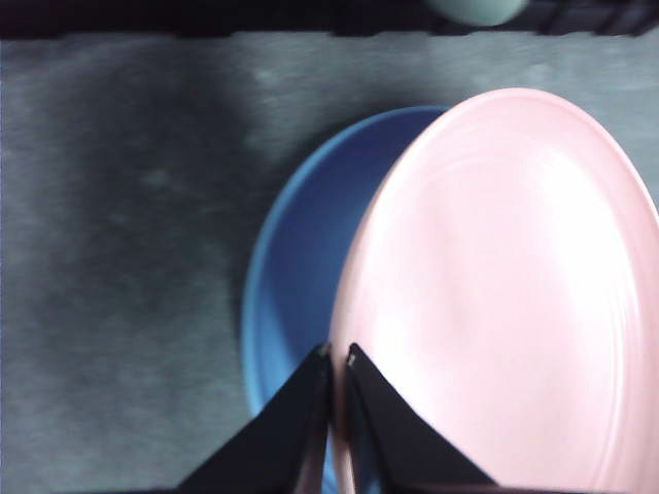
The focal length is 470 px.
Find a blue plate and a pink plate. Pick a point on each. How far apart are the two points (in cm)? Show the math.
Blue plate: pixel (312, 221), depth ≈ 20.1 cm
Pink plate: pixel (499, 285), depth ≈ 19.6 cm
Difference across the image ≈ 8.3 cm
Depth difference = 20.1 - 19.6 = 0.5 cm
Total distance = √(difference across the image² + depth difference²) = √(8.3² + 0.5²) = 8.3 cm
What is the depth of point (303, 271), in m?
0.199
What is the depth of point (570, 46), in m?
0.298
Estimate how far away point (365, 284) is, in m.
0.150
